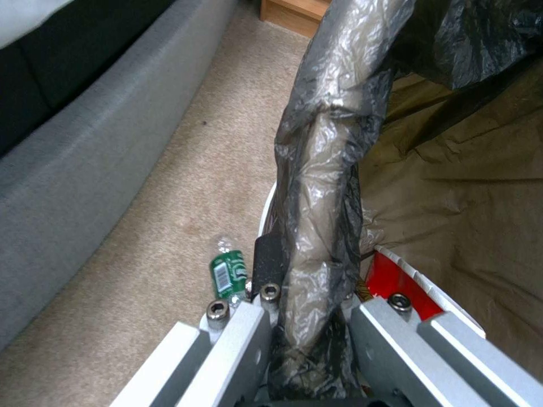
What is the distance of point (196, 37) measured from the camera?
59.3 cm

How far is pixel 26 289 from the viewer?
1.182ft

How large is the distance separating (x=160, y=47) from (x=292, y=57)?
1.482 ft

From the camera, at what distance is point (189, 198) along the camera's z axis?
53.9 centimetres

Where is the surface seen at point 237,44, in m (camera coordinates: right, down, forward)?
(-0.098, -0.358, 0.808)

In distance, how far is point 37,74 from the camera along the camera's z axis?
31.7cm

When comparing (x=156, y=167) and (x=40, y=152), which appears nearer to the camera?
(x=40, y=152)

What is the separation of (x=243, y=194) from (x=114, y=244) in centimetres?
24.4

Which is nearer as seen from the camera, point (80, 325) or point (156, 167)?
point (80, 325)

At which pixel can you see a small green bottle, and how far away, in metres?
(228, 275), 0.425 metres

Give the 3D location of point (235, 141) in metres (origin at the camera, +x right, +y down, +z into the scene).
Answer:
(-0.083, -0.112, 0.631)

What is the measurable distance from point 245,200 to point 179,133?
192mm

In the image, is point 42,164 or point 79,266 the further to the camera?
point 79,266

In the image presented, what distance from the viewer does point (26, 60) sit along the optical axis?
0.304 metres

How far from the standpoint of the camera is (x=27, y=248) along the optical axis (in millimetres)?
337

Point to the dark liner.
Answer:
[316, 226]

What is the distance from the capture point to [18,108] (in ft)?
1.008

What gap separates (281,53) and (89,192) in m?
0.619

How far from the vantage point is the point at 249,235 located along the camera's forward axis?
1.737 feet
